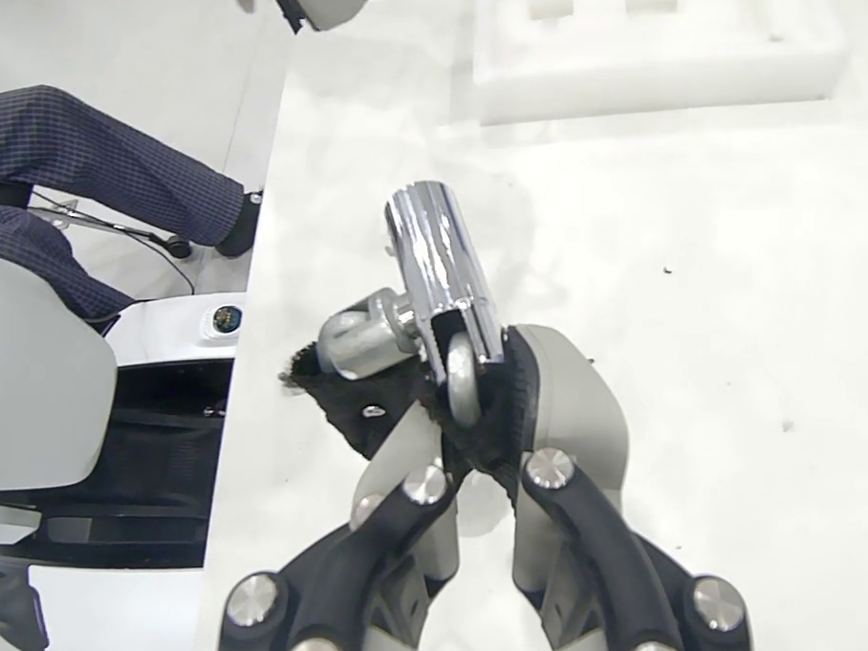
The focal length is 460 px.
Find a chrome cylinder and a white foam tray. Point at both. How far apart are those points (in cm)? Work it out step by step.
Chrome cylinder: pixel (437, 259), depth ≈ 9.6 cm
White foam tray: pixel (654, 17), depth ≈ 37.9 cm
Offset across the image ≈ 31.8 cm
Depth offset = 37.9 - 9.6 = 28.3 cm
Total distance = √(offset across the image² + depth offset²) = √(31.8² + 28.3²) = 42.6 cm
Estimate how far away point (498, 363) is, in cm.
9.7
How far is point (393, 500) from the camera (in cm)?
8.1
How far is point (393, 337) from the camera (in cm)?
9.6
